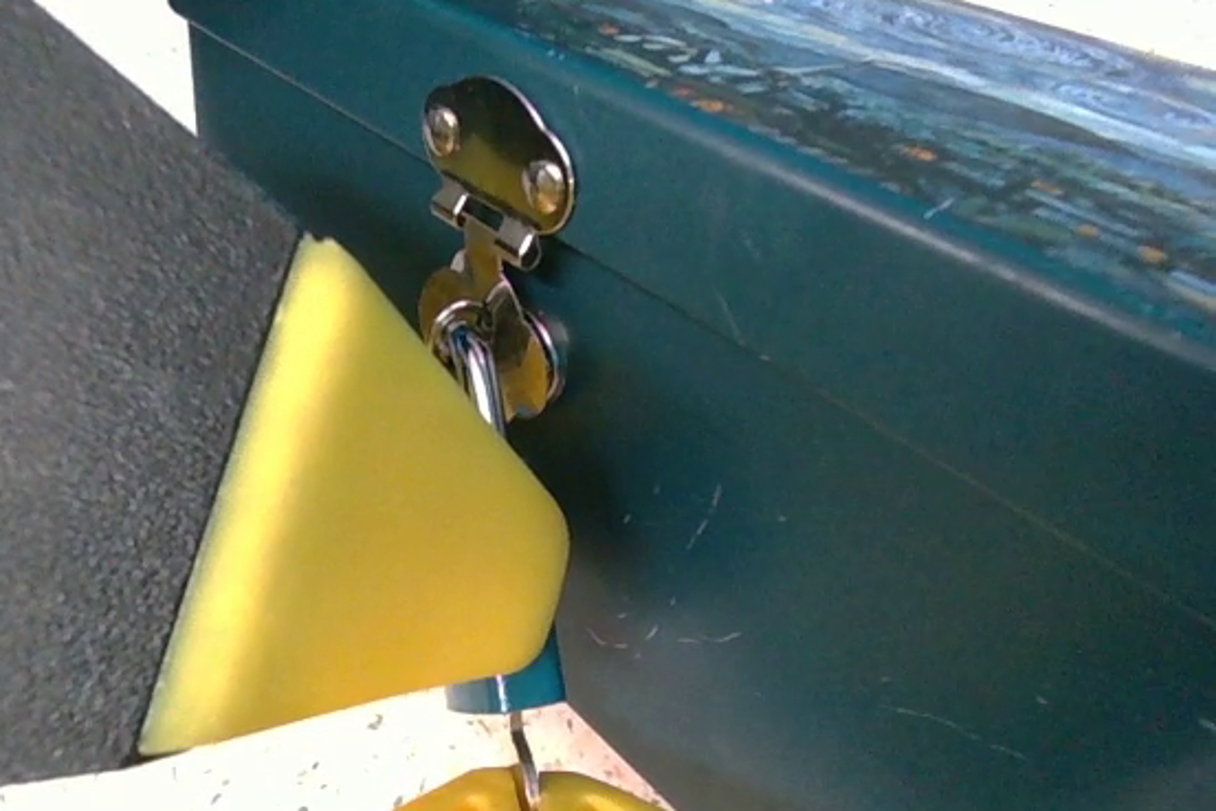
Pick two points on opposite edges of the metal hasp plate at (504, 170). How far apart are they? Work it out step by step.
Physical size ≈ 2.9 cm
Edge pixels: (496, 363), (500, 82)
Apparent size = √((500 − 496)² + (363 − 82)²) = 281 px
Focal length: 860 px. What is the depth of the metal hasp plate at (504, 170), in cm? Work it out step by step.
Distance = focal length × physical size ÷ apparent size = 860 × 2.9 ÷ 281 = 8.9 cm
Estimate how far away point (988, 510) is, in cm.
6.6
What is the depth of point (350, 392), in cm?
5.5
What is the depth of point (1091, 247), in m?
0.060
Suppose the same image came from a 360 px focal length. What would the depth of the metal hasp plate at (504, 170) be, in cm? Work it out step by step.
Distance = focal length × physical size ÷ apparent size = 360 × 2.9 ÷ 281 = 3.7 cm
